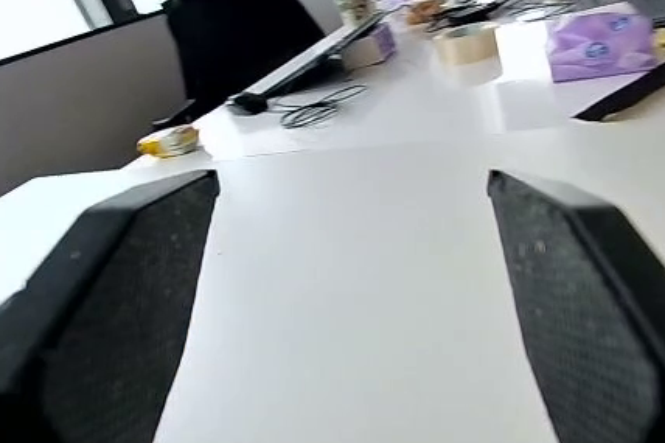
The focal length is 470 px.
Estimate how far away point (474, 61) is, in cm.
80.3
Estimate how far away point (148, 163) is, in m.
0.817
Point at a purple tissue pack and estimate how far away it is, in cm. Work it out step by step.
Location: (605, 41)
Edges: (595, 8), (604, 76)
Span in pixels = sqrt((604 - 595)^2 + (76 - 8)^2) = 69 px
Real span ≈ 8.1 cm
Depth = focal length * real span / span in pixels = 470 * 8.1 / 69 = 55.2 cm
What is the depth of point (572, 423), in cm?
6.9
